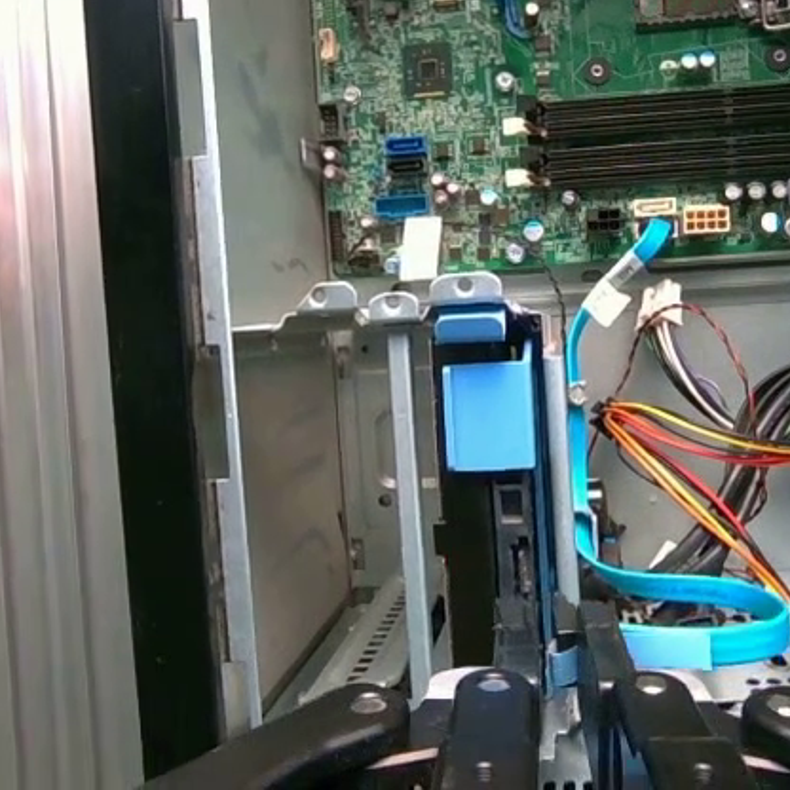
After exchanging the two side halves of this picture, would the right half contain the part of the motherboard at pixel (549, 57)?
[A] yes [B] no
[B] no
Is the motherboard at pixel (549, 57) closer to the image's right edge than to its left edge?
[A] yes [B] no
[A] yes
